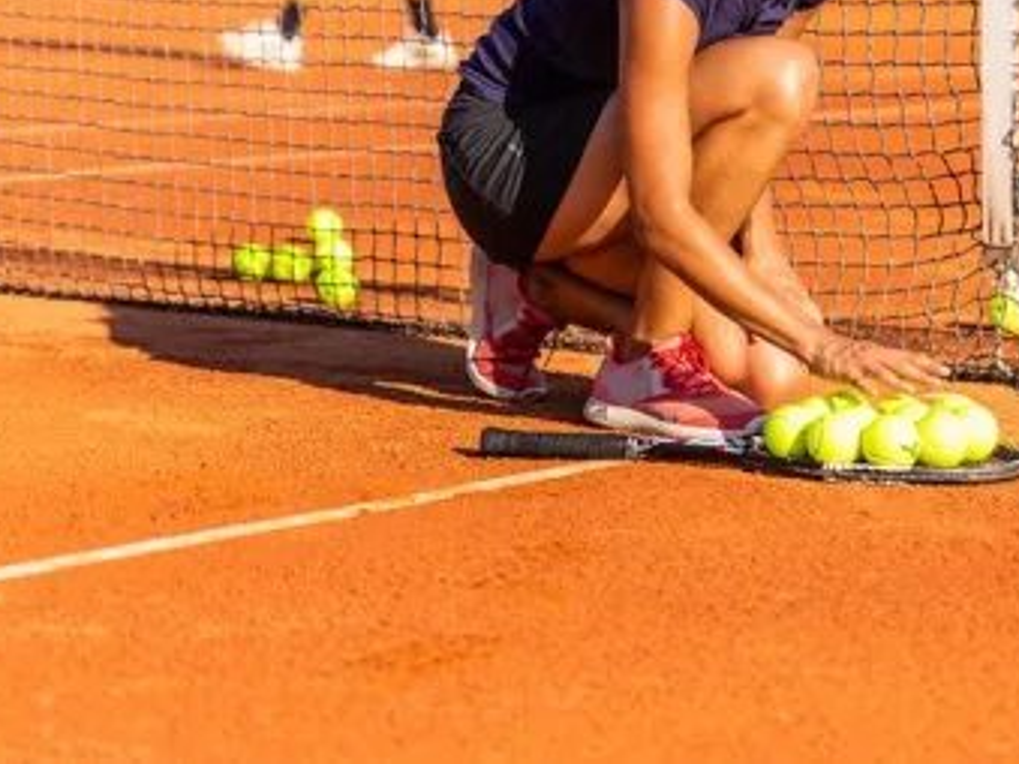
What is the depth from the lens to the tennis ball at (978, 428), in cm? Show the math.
Edges: (965, 399), (979, 463)
Actual size across the view ≈ 12.4 cm
Size in pixels = sqrt((979 - 965)^2 + (463 - 399)^2) = 66 px
Focal length ≈ 2800 px
Depth = focal length * actual size / size in pixels = 2800 * 12.4 / 66 = 526.1 cm
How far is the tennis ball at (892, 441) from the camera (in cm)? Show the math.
Edges: (860, 441), (918, 441)
Actual size across the view ≈ 10.8 cm
Size in pixels = 918 - 860 = 58 px
Depth = focal length * actual size / size in pixels = 2800 * 10.8 / 58 = 521.4 cm
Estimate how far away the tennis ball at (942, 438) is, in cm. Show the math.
Edges: (942, 409), (942, 468)
Actual size across the view ≈ 10.9 cm
Size in pixels = 468 - 409 = 59 px
Depth = focal length * actual size / size in pixels = 2800 * 10.9 / 59 = 517.3 cm
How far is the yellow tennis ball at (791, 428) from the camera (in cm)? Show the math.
Edges: (763, 448), (828, 406)
Actual size across the view ≈ 14.6 cm
Size in pixels = sqrt((828 - 763)^2 + (448 - 406)^2) = 77 px
Depth = focal length * actual size / size in pixels = 2800 * 14.6 / 77 = 530.9 cm
